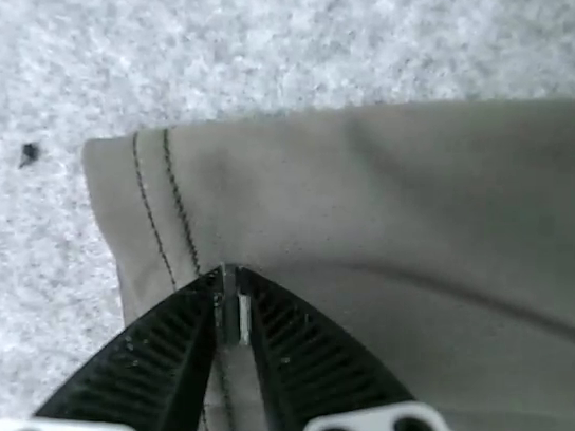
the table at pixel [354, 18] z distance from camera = 4 in
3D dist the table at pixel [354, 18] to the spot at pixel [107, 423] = 4 in
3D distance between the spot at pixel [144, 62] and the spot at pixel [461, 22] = 3 in
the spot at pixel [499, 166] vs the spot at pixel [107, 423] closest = the spot at pixel [107, 423]
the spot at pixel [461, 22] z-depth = 4 in
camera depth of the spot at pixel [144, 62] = 4 in
